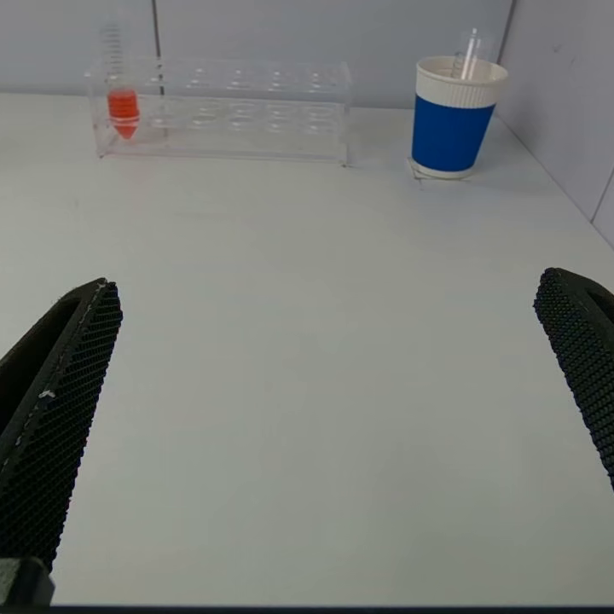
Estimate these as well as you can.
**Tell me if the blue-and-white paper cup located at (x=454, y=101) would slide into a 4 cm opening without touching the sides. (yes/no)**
no

